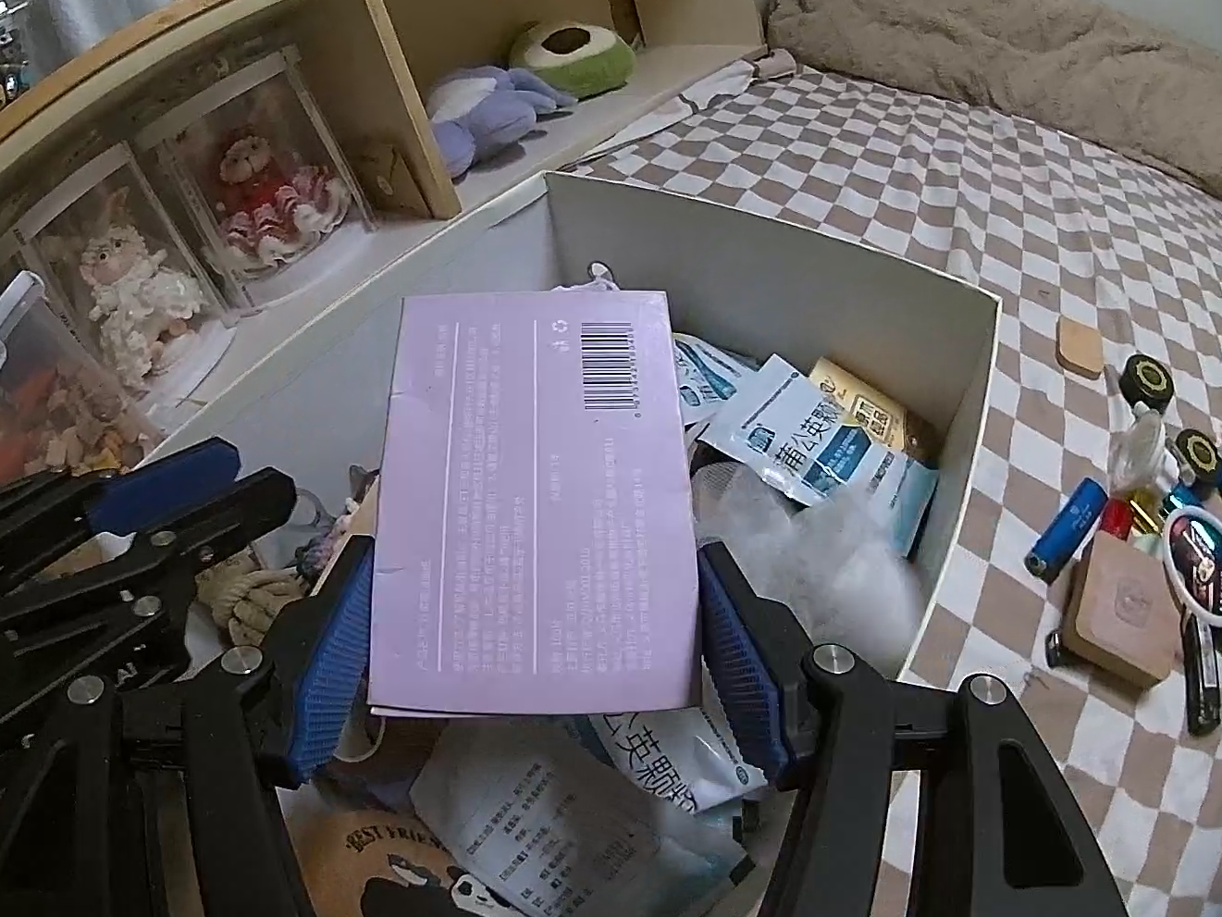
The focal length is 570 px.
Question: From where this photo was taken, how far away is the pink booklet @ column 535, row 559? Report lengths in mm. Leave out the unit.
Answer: 106

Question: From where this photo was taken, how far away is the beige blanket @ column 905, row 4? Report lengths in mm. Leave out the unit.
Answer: 565

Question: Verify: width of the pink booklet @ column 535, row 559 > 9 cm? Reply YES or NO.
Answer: NO

